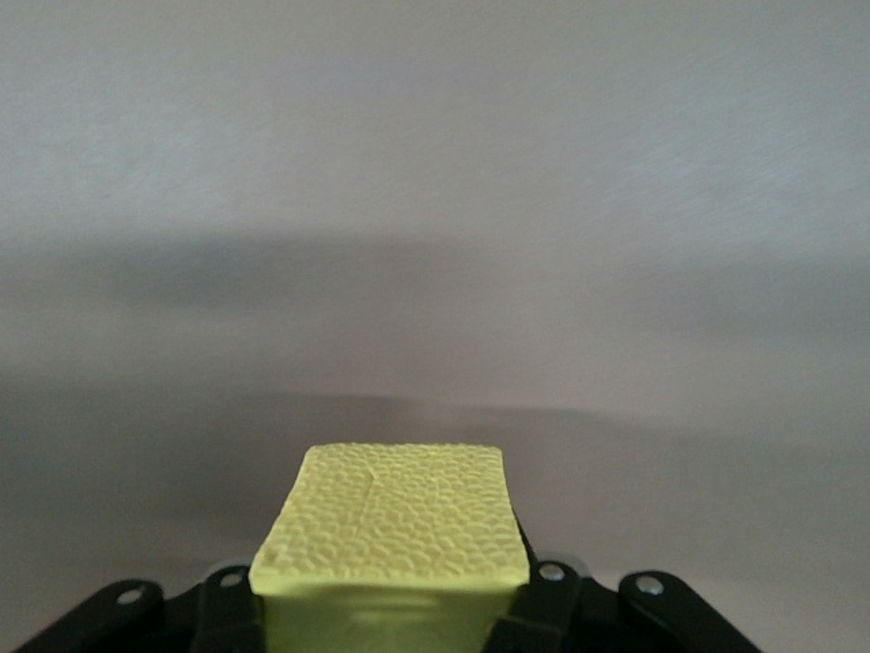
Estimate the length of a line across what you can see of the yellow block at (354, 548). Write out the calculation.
Physical size: about 5.7 cm
Opposite edges: (261, 548), (524, 548)
Size in the image = 524 - 261 = 263 px
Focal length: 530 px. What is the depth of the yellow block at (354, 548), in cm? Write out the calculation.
Depth = focal length * physical size / size in the image = 530 * 5.7 / 263 = 11.5 cm
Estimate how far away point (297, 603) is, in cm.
10.3
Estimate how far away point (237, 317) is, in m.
0.226
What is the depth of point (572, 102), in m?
0.197
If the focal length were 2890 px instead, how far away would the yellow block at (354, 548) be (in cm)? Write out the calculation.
Depth = focal length * physical size / size in the image = 2890 * 5.7 / 263 = 62.6 cm
